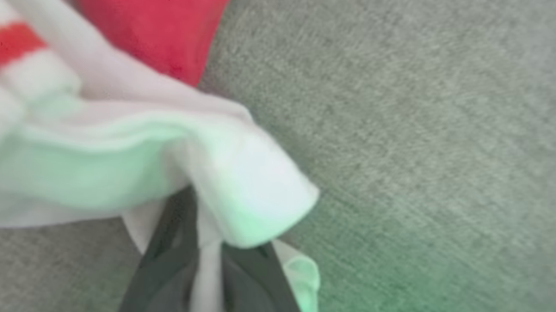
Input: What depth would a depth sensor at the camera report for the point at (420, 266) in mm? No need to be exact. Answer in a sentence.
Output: The distance from the camera to the point at (420, 266) comes out to 102 mm.
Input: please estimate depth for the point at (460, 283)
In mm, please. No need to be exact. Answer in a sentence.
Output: From the lens, the point at (460, 283) is about 104 mm away.
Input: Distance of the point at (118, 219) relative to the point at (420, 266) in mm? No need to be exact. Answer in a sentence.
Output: From the point at (420, 266) to the point at (118, 219) it is 66 mm.
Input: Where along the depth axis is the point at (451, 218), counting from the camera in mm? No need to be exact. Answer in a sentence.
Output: Relative to the camera, the point at (451, 218) sits at a depth of 103 mm.
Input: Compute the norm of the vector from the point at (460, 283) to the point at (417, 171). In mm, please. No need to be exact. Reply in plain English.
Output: Straight-line distance, the point at (460, 283) to the point at (417, 171): 26 mm.
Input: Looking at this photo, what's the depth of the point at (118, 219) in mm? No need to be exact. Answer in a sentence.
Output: The scene depth at the point at (118, 219) is 88 mm.
